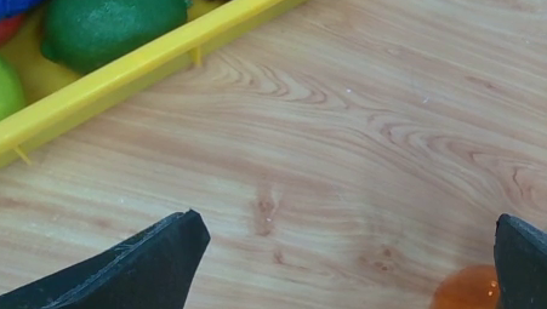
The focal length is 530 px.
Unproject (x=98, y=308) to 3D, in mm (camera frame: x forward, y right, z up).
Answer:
(96, -30, -27)

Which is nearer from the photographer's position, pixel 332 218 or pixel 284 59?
pixel 332 218

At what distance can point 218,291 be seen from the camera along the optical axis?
34.4 cm

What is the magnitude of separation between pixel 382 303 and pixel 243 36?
0.221 metres

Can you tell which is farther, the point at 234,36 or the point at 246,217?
the point at 234,36

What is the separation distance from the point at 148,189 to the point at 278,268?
0.329 ft

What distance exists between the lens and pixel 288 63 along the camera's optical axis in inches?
15.89

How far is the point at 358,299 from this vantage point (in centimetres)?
35.4

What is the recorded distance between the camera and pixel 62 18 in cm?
32.5

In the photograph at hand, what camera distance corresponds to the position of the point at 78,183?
0.354m

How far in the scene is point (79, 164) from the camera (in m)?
0.358

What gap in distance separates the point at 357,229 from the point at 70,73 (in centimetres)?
22.0

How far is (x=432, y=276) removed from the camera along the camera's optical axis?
1.203 feet

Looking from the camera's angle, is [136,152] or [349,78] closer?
[136,152]

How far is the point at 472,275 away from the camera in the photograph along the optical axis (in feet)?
1.216

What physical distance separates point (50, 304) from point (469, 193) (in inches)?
14.09

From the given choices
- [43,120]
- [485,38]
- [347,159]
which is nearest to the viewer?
[43,120]

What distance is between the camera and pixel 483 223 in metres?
0.385

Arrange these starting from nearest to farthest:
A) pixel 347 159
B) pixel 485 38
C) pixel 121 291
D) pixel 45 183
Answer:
pixel 121 291
pixel 45 183
pixel 347 159
pixel 485 38

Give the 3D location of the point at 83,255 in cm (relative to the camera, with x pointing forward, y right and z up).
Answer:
(34.1, -11.6, -6.2)

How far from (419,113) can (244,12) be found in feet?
0.525

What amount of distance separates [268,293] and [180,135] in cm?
12.4

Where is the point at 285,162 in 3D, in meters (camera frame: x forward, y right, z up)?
(0.378, 0.010, -0.006)
